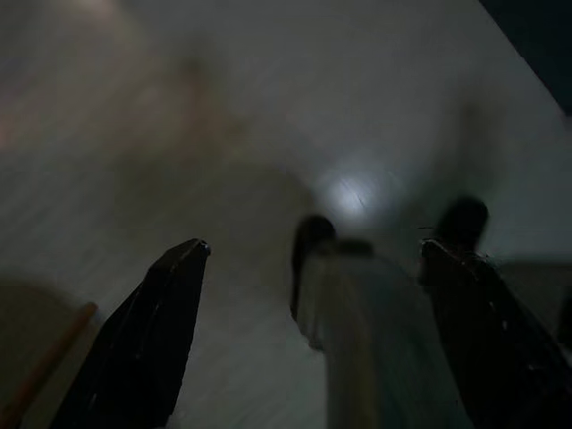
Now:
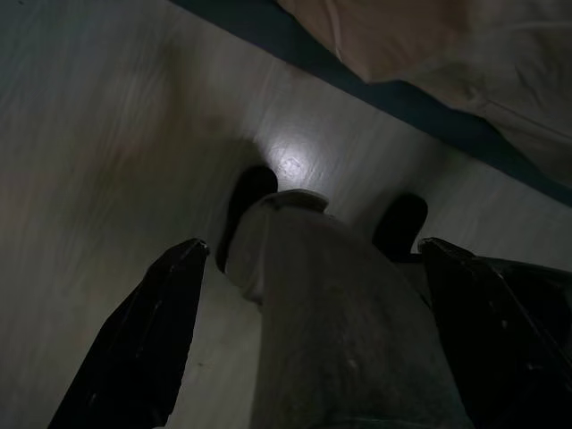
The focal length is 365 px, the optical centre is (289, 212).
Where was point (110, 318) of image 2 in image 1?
on the gripper
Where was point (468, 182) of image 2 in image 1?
out of view
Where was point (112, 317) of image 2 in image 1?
on the gripper
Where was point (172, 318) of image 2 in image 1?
on the gripper
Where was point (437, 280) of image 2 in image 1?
on the gripper
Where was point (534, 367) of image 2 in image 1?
on the gripper
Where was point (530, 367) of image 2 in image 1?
on the gripper
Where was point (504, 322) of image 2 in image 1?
on the gripper
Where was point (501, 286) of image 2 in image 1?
on the gripper
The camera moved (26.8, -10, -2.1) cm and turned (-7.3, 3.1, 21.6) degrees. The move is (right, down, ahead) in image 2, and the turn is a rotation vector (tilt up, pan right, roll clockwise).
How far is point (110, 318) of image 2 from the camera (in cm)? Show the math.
Same point in image 1: it moves with the camera, so can't triangulate
Depth by eye ≈ 7.7 cm
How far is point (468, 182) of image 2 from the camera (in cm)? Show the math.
Same point in image 1: out of view, so can't triangulate
Depth by eye ≈ 68.4 cm
